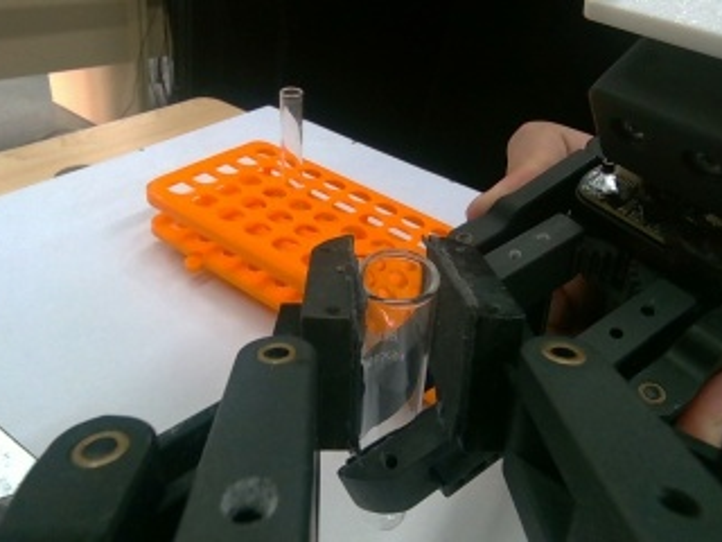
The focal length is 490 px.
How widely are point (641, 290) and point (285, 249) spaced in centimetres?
21.0

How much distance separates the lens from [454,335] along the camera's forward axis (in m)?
0.085

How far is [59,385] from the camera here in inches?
9.64

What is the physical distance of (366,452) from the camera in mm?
101

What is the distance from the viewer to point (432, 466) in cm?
10.8

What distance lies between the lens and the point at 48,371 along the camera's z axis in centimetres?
25.0

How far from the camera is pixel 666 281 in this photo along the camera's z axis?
12.5 cm

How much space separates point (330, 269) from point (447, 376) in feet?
0.094

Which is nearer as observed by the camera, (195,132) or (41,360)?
(41,360)

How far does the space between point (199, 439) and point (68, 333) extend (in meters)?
0.248

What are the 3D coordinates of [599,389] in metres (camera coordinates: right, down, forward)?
(0.031, 0.016, 0.065)

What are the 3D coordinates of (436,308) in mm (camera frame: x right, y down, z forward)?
(14, 7, 94)

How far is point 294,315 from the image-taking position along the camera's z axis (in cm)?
9.1

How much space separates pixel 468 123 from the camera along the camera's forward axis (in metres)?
1.093

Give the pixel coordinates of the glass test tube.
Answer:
(393, 328)

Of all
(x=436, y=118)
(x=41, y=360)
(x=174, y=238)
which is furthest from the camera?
(x=436, y=118)

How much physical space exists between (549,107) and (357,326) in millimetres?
1037

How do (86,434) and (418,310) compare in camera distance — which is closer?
(86,434)
